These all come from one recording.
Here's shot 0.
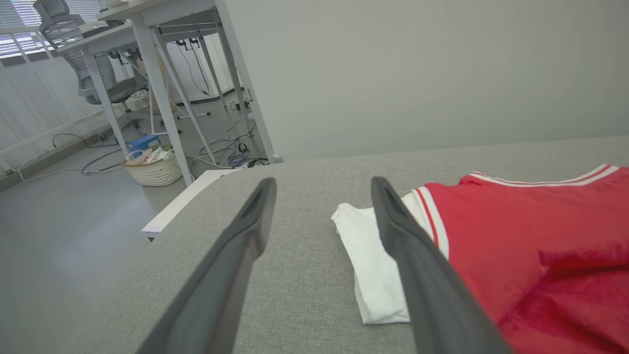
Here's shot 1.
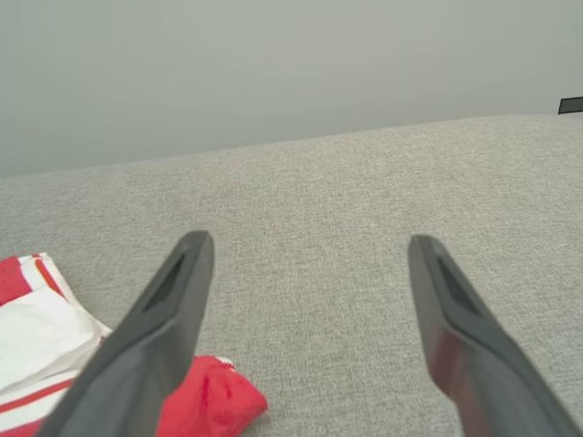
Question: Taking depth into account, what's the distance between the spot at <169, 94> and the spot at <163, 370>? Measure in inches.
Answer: I'd say 21.2 inches.

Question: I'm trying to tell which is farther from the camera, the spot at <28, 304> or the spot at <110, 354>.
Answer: The spot at <28, 304>.

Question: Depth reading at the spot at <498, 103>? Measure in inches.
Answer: Roughly 23.0 inches.

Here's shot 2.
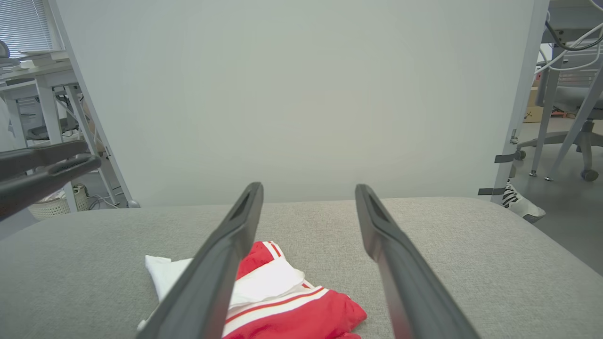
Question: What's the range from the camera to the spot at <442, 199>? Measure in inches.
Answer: 18.4 inches.

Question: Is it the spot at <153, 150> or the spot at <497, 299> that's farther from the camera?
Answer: The spot at <153, 150> is further away.

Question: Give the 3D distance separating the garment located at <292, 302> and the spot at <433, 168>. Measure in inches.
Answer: Roughly 21.2 inches in a straight line.

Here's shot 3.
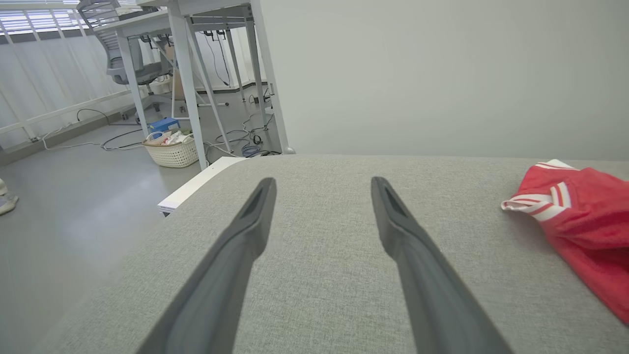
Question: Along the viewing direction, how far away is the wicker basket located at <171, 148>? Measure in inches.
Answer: It's about 50.2 inches away.

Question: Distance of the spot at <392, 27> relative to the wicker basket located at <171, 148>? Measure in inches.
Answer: They're about 47.8 inches apart.

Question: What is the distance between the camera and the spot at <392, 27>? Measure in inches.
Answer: The camera is 20.5 inches from the spot at <392, 27>.

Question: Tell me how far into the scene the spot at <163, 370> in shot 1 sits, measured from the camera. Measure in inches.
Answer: About 3.2 inches from the camera.

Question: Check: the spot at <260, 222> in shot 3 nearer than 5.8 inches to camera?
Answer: yes

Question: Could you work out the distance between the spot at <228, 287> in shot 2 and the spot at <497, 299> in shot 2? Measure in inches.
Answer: approx 12.3 inches

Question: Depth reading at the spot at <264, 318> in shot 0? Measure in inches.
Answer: Estimated at 8.1 inches.

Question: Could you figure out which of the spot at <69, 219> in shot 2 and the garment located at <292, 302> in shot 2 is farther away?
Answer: I'd go with the spot at <69, 219> in shot 2.

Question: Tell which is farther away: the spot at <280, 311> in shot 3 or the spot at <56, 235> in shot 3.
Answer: Looks like the spot at <56, 235> in shot 3.

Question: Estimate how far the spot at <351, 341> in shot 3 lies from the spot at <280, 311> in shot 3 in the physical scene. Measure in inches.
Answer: That's roughly 2.6 inches.

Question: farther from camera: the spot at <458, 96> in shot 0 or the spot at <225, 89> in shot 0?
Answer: The spot at <225, 89> in shot 0 is the farther one.

